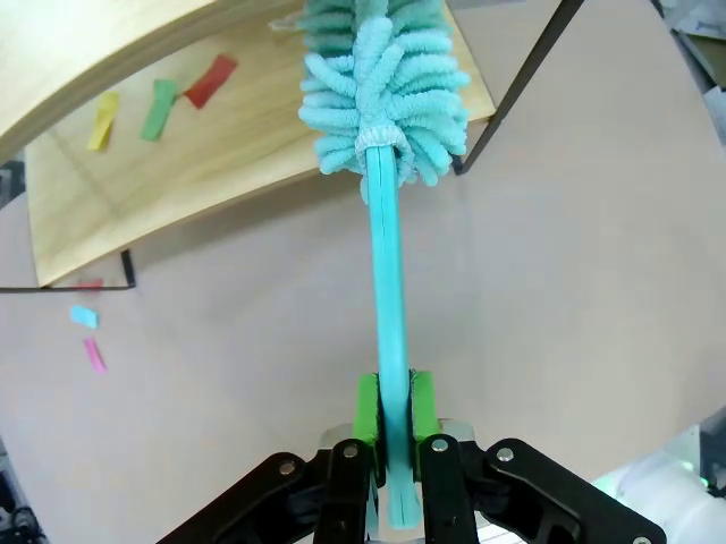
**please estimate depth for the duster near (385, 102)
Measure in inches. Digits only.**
5

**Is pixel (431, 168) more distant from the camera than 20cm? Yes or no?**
no

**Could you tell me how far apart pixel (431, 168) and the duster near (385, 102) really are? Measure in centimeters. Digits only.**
3

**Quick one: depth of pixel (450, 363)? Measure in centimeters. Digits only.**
42

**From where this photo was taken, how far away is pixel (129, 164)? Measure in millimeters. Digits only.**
272

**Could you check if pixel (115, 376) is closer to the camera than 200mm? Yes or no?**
no

